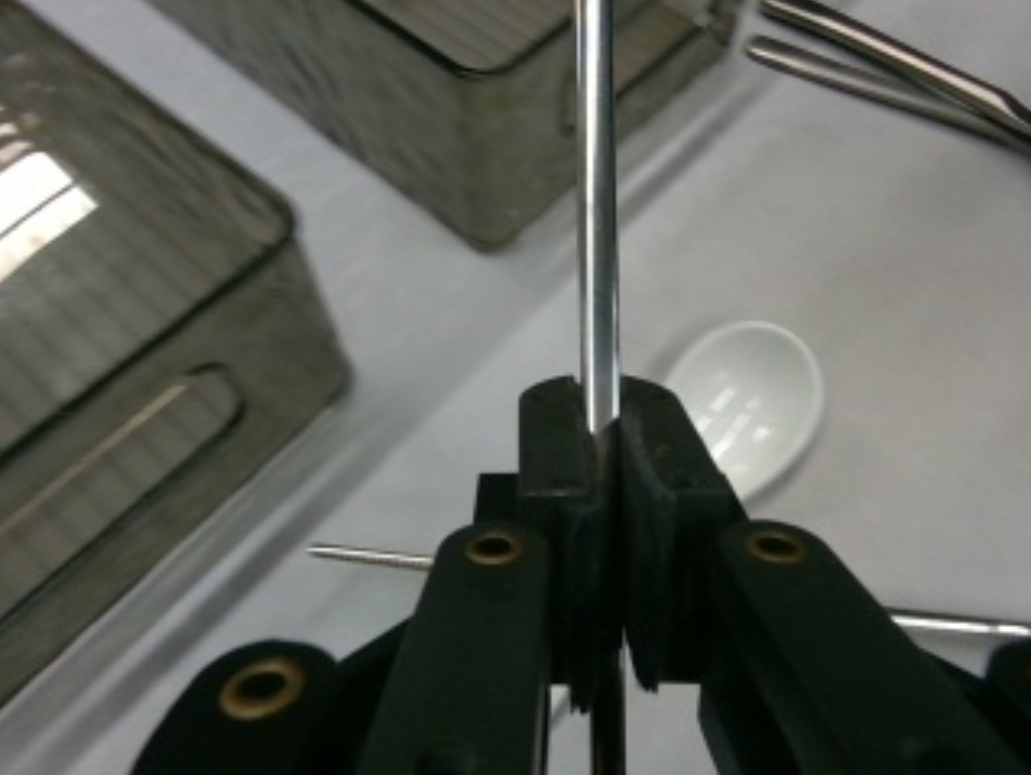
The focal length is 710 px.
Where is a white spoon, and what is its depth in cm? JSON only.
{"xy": [744, 377], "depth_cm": 20.9}
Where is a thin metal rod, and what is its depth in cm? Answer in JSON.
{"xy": [987, 627], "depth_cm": 19.2}
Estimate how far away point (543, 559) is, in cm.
7.0
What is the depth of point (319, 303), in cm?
18.1
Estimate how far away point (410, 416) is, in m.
0.218
